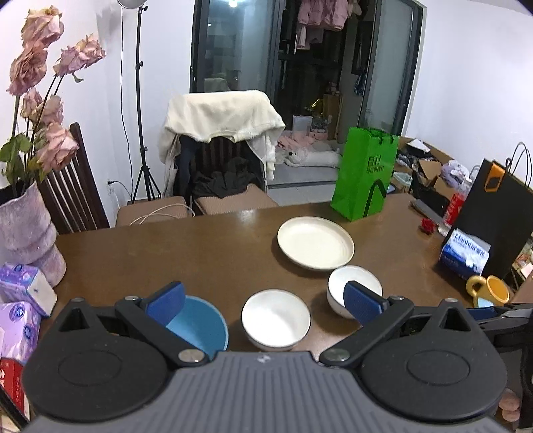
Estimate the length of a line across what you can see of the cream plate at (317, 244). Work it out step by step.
Actual span ~ 20.2 cm
Opposite edges: (277, 234), (353, 253)
Apparent span = sqrt((353 - 277)**2 + (253 - 234)**2) = 78 px
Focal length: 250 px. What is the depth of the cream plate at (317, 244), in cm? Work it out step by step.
Depth = focal length * actual span / apparent span = 250 * 20.2 / 78 = 64.7 cm
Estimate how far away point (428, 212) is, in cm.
84.0
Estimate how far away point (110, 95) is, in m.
1.260
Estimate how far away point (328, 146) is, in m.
3.522
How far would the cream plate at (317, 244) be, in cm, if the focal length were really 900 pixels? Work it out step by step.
Depth = focal length * actual span / apparent span = 900 * 20.2 / 78 = 233.1 cm
